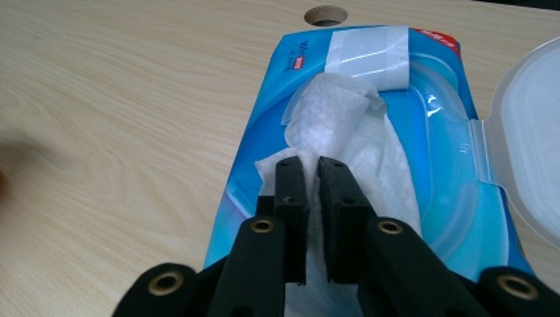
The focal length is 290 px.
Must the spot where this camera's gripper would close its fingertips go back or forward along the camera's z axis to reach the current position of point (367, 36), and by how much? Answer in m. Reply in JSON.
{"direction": "forward", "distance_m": 0.024}

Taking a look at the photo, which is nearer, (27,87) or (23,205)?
(23,205)

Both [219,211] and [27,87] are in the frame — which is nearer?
[219,211]

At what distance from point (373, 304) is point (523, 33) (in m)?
0.324

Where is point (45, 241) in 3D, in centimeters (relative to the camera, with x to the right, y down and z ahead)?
(-15.4, 5.4, 18.7)

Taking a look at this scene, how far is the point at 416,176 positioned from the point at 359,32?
0.079 m

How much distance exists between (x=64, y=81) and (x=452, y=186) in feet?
1.195

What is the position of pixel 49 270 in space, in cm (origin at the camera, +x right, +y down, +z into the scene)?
(-14.1, 6.8, 17.5)

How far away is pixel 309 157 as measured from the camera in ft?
0.340

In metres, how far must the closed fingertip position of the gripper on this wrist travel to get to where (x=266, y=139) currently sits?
0.028

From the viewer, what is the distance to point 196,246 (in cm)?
17.4

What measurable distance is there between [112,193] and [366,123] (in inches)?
7.14

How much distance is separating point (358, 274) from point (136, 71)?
1.000ft

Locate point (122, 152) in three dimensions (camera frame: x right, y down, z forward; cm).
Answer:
(-12.5, -0.6, 22.8)

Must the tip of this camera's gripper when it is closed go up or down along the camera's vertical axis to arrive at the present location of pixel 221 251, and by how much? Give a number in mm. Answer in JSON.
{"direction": "down", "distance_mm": 23}

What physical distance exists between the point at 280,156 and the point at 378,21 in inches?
10.50

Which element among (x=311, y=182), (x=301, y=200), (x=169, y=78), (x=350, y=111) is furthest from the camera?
(x=169, y=78)

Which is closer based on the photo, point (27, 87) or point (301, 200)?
point (301, 200)

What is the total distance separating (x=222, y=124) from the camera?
0.235 metres

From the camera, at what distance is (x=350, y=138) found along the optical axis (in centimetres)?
11.8

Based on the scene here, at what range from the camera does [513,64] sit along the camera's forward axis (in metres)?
0.241

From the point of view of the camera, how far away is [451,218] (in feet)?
0.356

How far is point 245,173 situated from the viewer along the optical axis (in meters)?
0.117

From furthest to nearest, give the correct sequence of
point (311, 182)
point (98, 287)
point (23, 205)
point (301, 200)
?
1. point (23, 205)
2. point (98, 287)
3. point (311, 182)
4. point (301, 200)

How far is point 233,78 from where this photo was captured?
0.272m

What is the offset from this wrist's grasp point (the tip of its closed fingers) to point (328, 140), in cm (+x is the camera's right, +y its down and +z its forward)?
(1.0, -1.6, -0.1)

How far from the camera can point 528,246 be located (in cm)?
15.4
